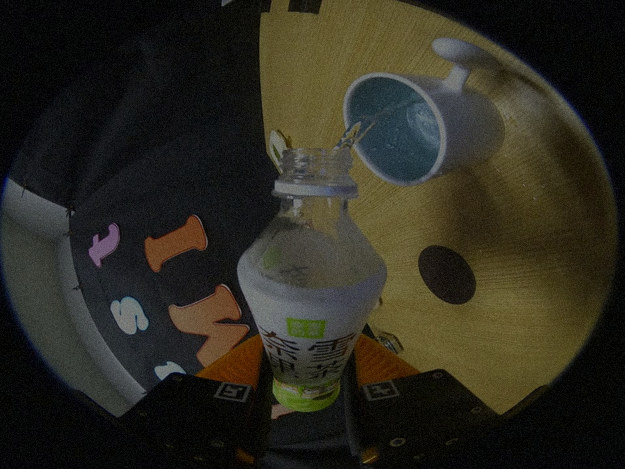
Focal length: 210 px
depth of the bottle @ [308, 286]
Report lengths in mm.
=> about 67 millimeters
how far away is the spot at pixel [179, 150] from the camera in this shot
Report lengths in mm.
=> about 862 millimeters
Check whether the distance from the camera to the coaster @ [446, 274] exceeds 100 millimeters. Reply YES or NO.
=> YES
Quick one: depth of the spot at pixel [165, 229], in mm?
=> about 748 millimeters
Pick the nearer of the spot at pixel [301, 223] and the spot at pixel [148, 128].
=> the spot at pixel [301, 223]
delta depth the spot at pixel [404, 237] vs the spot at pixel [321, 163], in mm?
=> about 264 millimeters
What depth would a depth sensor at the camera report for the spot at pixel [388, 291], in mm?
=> about 458 millimeters
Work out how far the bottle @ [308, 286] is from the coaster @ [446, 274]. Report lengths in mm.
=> about 297 millimeters
